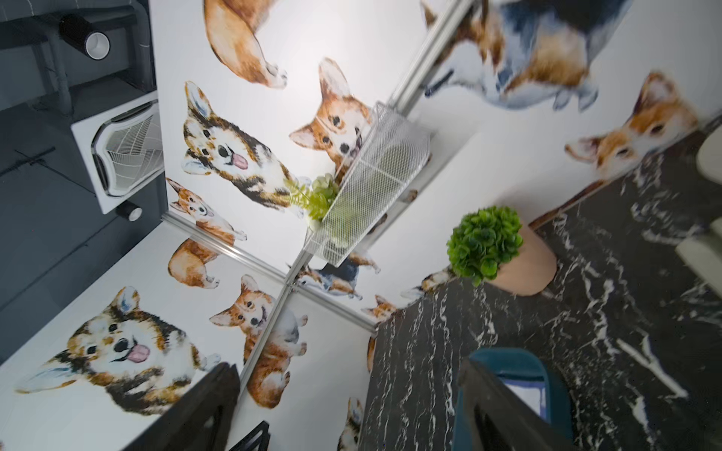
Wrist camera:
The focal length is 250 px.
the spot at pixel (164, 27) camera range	524 mm
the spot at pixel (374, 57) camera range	469 mm
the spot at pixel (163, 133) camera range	718 mm
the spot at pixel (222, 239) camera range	990 mm
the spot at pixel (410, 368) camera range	750 mm
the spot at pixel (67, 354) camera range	684 mm
